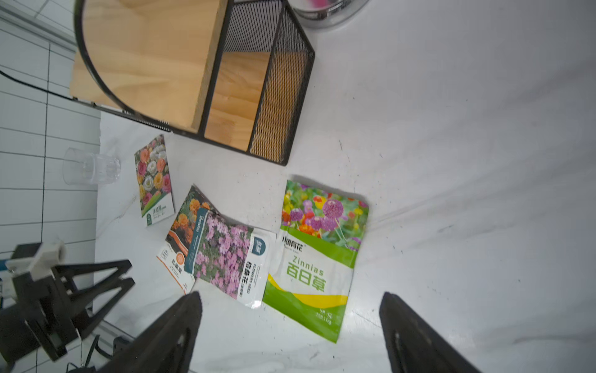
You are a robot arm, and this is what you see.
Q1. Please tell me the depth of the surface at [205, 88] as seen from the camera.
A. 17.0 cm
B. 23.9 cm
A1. A. 17.0 cm

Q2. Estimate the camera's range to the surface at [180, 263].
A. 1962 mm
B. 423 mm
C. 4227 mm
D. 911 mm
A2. B. 423 mm

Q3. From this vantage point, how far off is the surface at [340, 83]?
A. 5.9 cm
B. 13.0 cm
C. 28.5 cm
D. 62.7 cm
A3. C. 28.5 cm

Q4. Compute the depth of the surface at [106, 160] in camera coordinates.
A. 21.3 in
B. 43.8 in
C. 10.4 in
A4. A. 21.3 in

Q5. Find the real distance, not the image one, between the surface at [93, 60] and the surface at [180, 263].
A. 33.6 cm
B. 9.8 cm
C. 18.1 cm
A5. A. 33.6 cm

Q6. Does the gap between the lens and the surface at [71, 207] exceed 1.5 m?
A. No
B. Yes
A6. A. No

